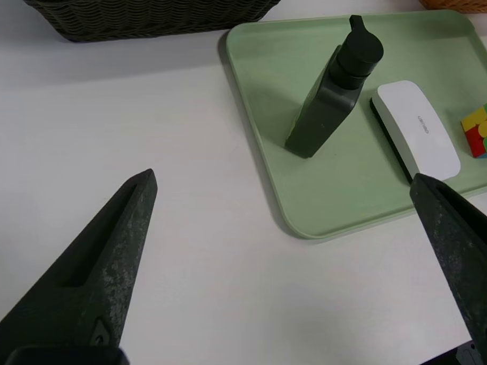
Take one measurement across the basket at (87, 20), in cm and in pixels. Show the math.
Real size ≈ 21.9 cm
Edge pixels: (48, 20), (255, 20)
Size in the image = 255 - 48 = 207 px
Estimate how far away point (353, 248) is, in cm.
35.4
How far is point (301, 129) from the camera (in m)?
0.331
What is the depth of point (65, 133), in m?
0.328
